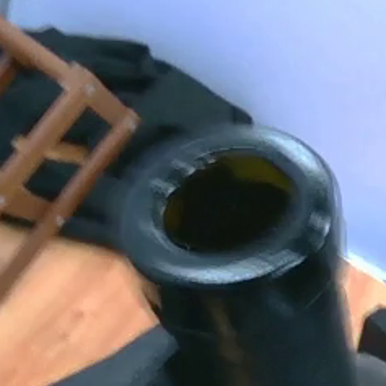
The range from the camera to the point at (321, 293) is 9.6 centimetres.
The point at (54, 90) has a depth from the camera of 82.3 centimetres.
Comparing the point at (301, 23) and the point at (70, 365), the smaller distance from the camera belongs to the point at (70, 365).
